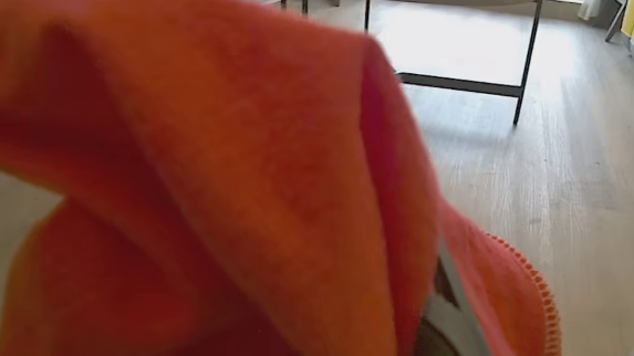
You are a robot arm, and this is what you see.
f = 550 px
In camera coordinates, the point at column 454, row 119 has a depth of 5.8 ft.
In this image, the depth of the point at column 580, row 43 is roughly 9.1 ft.
When the point at column 570, row 53 and the point at column 4, row 196 are compared by camera distance, the farther is the point at column 570, row 53.
The point at column 454, row 119 and the point at column 451, row 50 are 2.9 ft apart.
The 3D distance between the point at column 536, row 236 and the point at column 505, row 188 comes to 0.7 ft.
